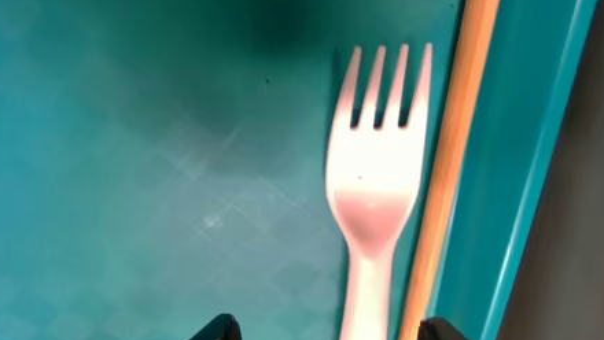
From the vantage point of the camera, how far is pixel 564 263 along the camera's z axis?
0.110m

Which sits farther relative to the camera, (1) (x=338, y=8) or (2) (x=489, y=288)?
(2) (x=489, y=288)

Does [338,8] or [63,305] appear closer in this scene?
[338,8]

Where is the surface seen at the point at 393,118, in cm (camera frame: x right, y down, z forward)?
(2.4, -1.3, 11.4)

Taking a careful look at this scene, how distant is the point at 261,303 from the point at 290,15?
0.294ft

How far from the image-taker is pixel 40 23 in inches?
4.09

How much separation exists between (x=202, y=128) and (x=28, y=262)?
68 millimetres

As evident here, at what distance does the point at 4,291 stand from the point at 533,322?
157 mm

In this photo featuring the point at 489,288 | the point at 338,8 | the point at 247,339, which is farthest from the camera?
the point at 247,339

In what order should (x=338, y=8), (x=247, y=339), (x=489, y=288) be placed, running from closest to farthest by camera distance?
1. (x=338, y=8)
2. (x=489, y=288)
3. (x=247, y=339)

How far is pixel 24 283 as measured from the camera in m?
0.137

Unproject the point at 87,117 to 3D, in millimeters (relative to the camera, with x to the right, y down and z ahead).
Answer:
(-53, -13, 114)

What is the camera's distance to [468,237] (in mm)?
130

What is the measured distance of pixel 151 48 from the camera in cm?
10.7

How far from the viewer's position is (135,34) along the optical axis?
0.105 meters

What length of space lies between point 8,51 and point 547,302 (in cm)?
15.0

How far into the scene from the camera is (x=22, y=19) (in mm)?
103

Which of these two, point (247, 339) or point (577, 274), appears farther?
point (247, 339)

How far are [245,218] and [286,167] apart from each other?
0.020 metres

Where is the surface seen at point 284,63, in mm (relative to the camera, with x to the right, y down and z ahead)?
(-4, -26, 110)

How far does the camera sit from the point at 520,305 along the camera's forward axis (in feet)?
0.426

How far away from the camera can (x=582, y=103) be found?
0.329 ft

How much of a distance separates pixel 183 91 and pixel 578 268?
10.7cm
